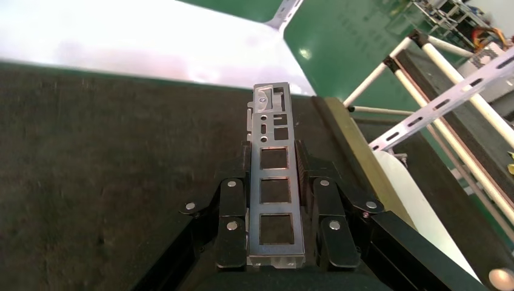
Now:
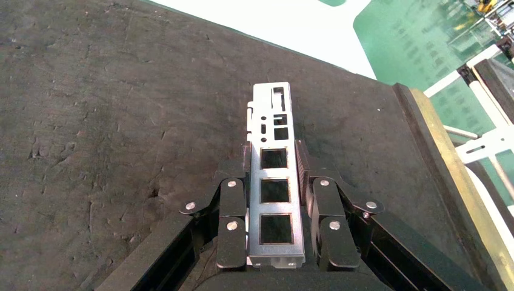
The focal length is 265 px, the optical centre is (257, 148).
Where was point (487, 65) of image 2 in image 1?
[405, 55]
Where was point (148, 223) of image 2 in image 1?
[97, 266]
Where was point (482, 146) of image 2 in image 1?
[397, 132]
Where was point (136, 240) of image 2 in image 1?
[89, 284]
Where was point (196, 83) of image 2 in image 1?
[127, 139]
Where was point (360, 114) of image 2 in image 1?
hidden
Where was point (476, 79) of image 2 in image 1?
[398, 67]
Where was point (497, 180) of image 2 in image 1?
[439, 149]
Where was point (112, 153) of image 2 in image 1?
[59, 216]
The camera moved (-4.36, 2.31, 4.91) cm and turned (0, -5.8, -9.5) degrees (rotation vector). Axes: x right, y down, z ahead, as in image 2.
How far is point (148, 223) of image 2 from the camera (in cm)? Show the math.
Match in image 1: (97, 266)
Lens distortion: small
Without the rotation = (97, 266) rotated by (0, 5.8, 9.5) degrees = (116, 235)
Shift in x = 116 - 148 = -32 px
Pixels from centre = 116 - 257 = -141 px
Depth = (focal length * move right - pixels from centre * move ahead) / shift = (265 * (-4.36) - (-141) * 4.91) / (-32) = (-1155.4 - (-692.31)) / (-32) = -463.09 / (-32) = 14.5 cm
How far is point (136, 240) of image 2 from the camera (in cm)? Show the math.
Match in image 1: (89, 284)
Lens distortion: small
Without the rotation = (89, 284) rotated by (0, 5.8, 9.5) degrees = (106, 250)
Shift in x = 106 - 136 = -30 px
Pixels from centre = 106 - 257 = -151 px
Depth = (focal length * move right - pixels from centre * move ahead) / shift = (265 * (-4.36) - (-151) * 4.91) / (-30) = (-1155.4 - (-741.41)) / (-30) = -413.99 / (-30) = 13.8 cm
